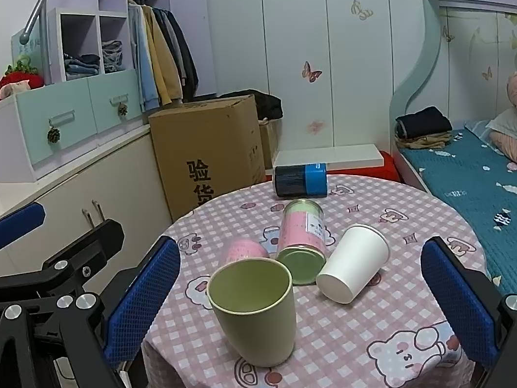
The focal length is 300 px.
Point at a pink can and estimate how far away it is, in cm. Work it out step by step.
Position in the image: (243, 248)
Opposite edges: (227, 251), (263, 247)
Size in the image = √((263 − 227)² + (251 − 247)²) = 36 px
Physical size ≈ 4.9 cm
Distance = focal length × physical size / size in the image = 300 × 4.9 / 36 = 40.8 cm
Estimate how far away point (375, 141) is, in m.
1.958
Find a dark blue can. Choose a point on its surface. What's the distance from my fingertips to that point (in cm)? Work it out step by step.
Where the fingertips would meet: at (300, 238), depth ≈ 12.9 cm
Dark blue can: at (294, 182), depth ≈ 62.0 cm
Ahead = object depth − fingertip depth = 62.0 − 12.9 = 49.1 cm
Right of the fingertips ≈ -0.9 cm
Down from the fingertips ≈ 2.0 cm
Distance = √(ahead² + right² + down²) = √(49.1² + (-0.9)² + 2.0²) = 49.1 cm
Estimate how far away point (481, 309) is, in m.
0.069
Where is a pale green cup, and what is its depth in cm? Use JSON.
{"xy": [250, 292], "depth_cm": 28.8}
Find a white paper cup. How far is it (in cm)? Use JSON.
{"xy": [362, 250], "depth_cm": 35.3}
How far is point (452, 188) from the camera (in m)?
1.157
